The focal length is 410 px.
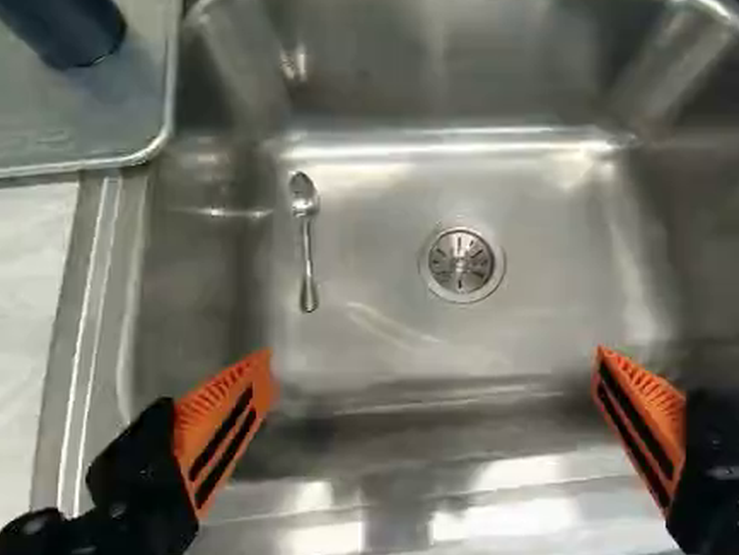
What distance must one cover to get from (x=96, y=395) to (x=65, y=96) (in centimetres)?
22.5

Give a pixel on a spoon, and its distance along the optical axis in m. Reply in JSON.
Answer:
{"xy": [304, 243], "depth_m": 0.524}

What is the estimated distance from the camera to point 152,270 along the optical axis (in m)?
0.318

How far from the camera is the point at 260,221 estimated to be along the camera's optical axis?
0.513 meters

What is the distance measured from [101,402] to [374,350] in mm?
262

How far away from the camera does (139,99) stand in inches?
12.98

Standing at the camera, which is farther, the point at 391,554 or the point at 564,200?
the point at 564,200

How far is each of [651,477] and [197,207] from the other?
37.6 cm

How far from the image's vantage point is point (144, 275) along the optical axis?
0.311 m

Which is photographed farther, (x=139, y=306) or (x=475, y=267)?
(x=475, y=267)

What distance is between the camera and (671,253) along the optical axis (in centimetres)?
44.9

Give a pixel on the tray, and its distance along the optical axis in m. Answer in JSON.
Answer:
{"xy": [31, 164], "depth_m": 0.320}

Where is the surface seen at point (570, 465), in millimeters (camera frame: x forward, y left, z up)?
(260, -134, -126)

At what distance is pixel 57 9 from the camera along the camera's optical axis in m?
0.306

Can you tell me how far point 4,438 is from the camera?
28.6cm

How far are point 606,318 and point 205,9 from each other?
1.732 ft

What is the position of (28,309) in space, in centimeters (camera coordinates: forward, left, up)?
(30.8, 22.5, -2.1)

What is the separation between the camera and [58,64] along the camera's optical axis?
1.130 feet

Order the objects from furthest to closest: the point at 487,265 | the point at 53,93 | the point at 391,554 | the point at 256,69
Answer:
the point at 487,265 → the point at 256,69 → the point at 53,93 → the point at 391,554
